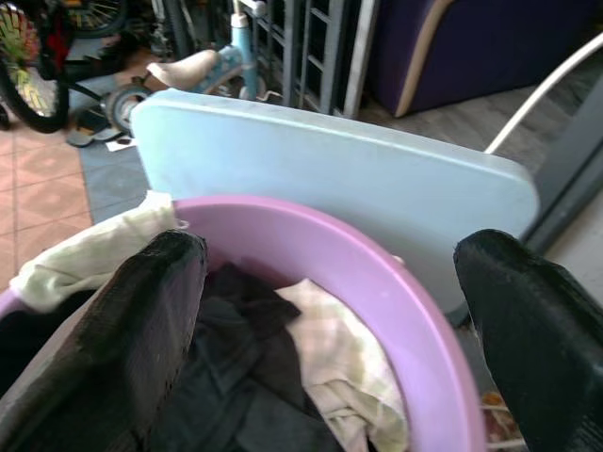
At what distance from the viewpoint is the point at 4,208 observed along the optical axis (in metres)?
1.061

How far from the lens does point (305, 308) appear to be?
0.350m

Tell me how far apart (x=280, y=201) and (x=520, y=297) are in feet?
0.921

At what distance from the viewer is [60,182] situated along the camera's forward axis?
1.127 meters

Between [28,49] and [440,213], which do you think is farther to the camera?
[28,49]

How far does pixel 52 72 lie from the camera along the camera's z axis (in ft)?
3.973

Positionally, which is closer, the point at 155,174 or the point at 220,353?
the point at 220,353

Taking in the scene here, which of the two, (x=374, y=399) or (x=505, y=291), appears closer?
(x=505, y=291)

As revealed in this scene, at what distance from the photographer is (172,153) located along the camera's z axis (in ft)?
1.244

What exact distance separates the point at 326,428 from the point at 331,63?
0.985 meters

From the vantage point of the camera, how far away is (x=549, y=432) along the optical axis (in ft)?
0.224

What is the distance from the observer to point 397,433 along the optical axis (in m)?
0.285

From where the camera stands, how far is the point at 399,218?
1.152 ft

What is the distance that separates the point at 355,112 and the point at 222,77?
1.449 ft

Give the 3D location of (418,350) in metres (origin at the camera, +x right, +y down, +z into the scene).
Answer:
(0.087, 0.097, 0.286)

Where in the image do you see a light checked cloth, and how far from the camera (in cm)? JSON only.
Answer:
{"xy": [344, 372], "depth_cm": 31.3}

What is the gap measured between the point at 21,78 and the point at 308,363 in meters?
1.358

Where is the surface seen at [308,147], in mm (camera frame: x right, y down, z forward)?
(5, -66, 338)
